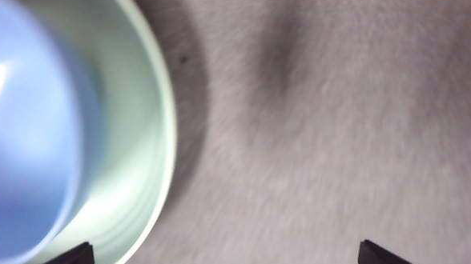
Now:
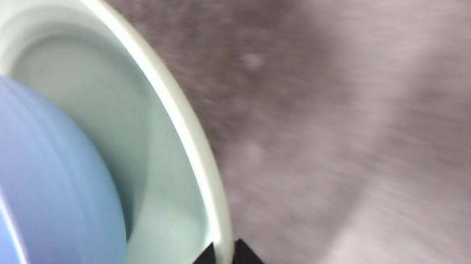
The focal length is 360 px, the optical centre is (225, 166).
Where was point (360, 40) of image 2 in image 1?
out of view
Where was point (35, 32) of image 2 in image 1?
out of view
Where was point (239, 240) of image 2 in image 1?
on the gripper
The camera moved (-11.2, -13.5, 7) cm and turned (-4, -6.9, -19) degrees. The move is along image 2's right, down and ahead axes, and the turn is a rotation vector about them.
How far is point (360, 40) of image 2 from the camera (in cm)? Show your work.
Match in image 1: out of view, so can't triangulate
Depth by eye ≈ 14.8 cm
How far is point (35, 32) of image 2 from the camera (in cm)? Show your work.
Match in image 1: out of view, so can't triangulate
Depth by eye ≈ 14.2 cm
